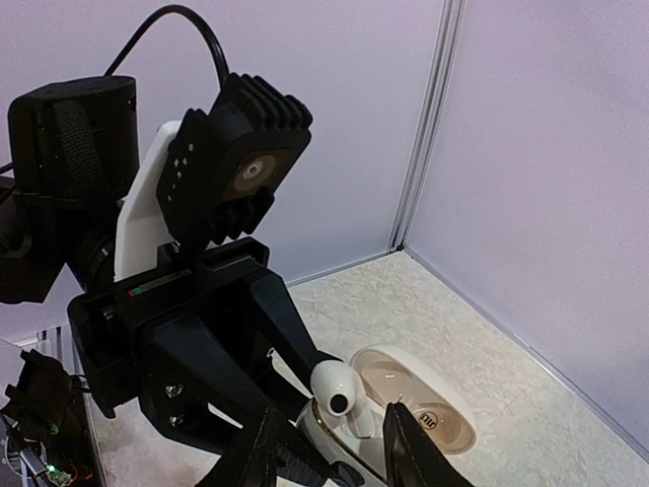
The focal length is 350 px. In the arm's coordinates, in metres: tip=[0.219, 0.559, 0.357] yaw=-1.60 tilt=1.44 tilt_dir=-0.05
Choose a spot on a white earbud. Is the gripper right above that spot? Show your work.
White earbud: pixel (337, 385)
Where the gripper would land: (327, 428)
Offset right in the image ≈ 0.002 m
Offset up in the image ≈ 0.009 m
Image right, in the arm's axes = (cos(yaw), sin(yaw)) = (cos(-1.60), sin(-1.60)) = (-0.029, -1.000)
Image up, in the arm's axes = (-sin(yaw), cos(yaw)) = (1.000, -0.029)
Move = offset right * image right + offset up * image up = 0.002 * (-0.029, -1.000) + 0.009 * (1.000, -0.029) = (0.009, -0.002) m
Goal = tip + move = (0.219, 0.559) + (0.009, -0.002) = (0.228, 0.557) m
Distance to move = sqrt(0.009^2 + (-0.002)^2) = 0.009 m
Lined up (within 0.02 m)? 0.009 < 0.02, so yes
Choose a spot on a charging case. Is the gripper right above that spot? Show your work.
Charging case: pixel (395, 375)
Where the gripper would land: (327, 428)
Offset right in the image ≈ 0.023 m
Offset up in the image ≈ 0.017 m
Image right, in the arm's axes = (cos(yaw), sin(yaw)) = (cos(-1.60), sin(-1.60)) = (-0.029, -1.000)
Image up, in the arm's axes = (-sin(yaw), cos(yaw)) = (1.000, -0.029)
Move = offset right * image right + offset up * image up = 0.023 * (-0.029, -1.000) + 0.017 * (1.000, -0.029) = (0.016, -0.023) m
Goal = tip + move = (0.219, 0.559) + (0.016, -0.023) = (0.235, 0.536) m
Distance to move = sqrt(0.016^2 + (-0.023)^2) = 0.028 m
Lined up (within 0.02 m)? 0.028 >= 0.02, so no
